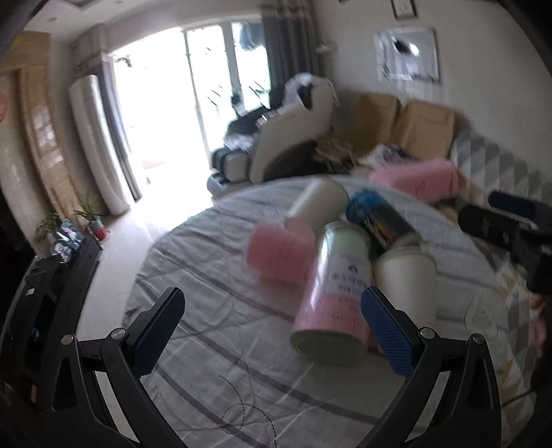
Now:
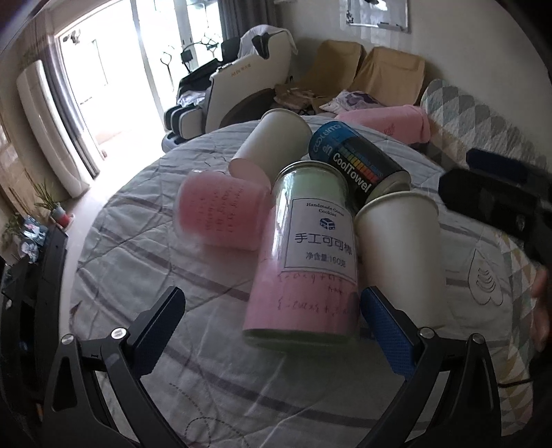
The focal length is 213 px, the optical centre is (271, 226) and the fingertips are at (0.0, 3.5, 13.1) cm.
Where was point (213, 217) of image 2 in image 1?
[272, 260]
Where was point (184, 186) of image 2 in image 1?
[253, 236]
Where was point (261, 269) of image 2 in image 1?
[305, 297]
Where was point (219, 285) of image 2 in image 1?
[269, 308]
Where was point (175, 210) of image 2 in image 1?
[245, 251]
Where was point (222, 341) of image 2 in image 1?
[268, 347]
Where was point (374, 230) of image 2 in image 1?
[385, 275]
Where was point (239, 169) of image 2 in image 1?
[292, 226]
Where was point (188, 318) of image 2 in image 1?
[242, 329]
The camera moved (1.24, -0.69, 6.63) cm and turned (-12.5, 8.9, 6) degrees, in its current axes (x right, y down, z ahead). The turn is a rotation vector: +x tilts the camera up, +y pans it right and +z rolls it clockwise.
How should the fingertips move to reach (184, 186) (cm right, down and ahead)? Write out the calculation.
Match in image 1: (253, 236)
Lens distortion: too large to triangulate
Estimated depth ≈ 15.9 cm
Right of the camera ≈ -7.0 cm
Down from the camera ≈ -3.2 cm
From the fingertips = (right, down, depth) - fingertips = (-7.0, -3.2, 15.9) - (0.0, 3.5, 13.1) = (-7.0, -6.7, 2.8) cm
Between the fingers? no
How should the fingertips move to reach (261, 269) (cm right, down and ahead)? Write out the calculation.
Match in image 1: (305, 297)
Lens distortion: too large to triangulate
Estimated depth ≈ 11.6 cm
Right of the camera = (x - centre x) * depth / focal length = (261 - 271) * 11.6 / 213 = -0.5 cm
Down from the camera = (y - centre y) * depth / focal length = (269 - 226) * 11.6 / 213 = 2.3 cm
From the fingertips = (right, down, depth) - fingertips = (-0.5, 2.3, 11.6) - (0.0, 3.5, 13.1) = (-0.5, -1.2, -1.5) cm
Between the fingers? maybe
